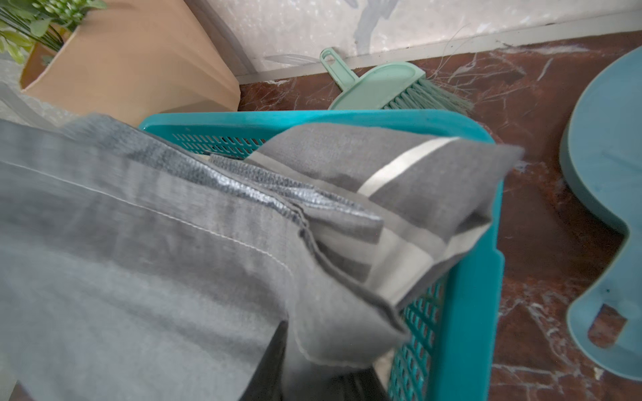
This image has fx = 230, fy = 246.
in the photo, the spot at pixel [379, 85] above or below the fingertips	above
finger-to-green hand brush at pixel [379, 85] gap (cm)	25.1
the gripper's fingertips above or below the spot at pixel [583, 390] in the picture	above
